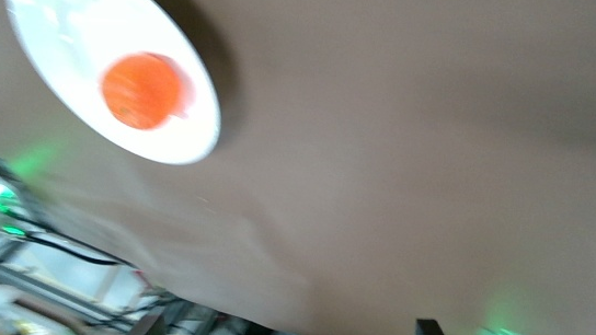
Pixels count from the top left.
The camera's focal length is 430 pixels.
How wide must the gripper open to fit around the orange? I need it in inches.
Somewhere near 2.8 inches.
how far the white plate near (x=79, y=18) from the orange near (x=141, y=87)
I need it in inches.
roughly 3.9 inches
